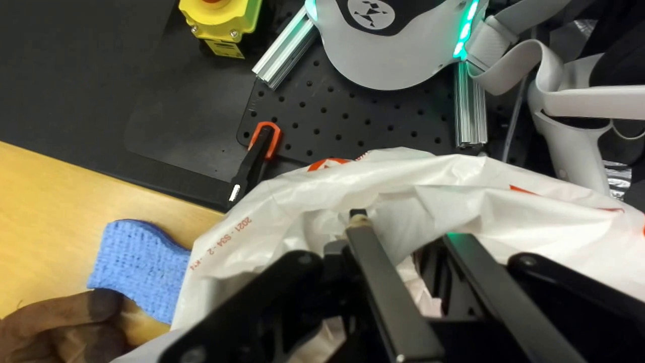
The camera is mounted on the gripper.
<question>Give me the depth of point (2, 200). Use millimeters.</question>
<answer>Roughly 382 millimeters.</answer>
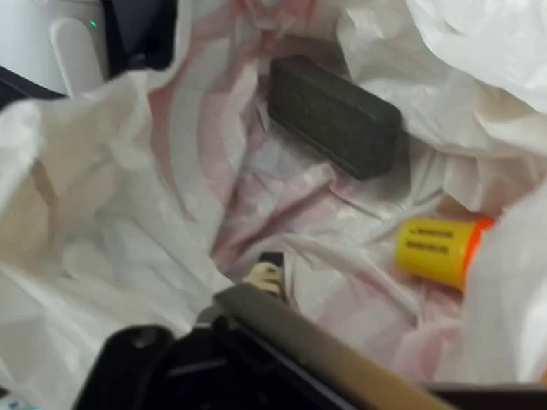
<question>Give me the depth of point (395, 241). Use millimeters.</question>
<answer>Roughly 355 millimeters.</answer>
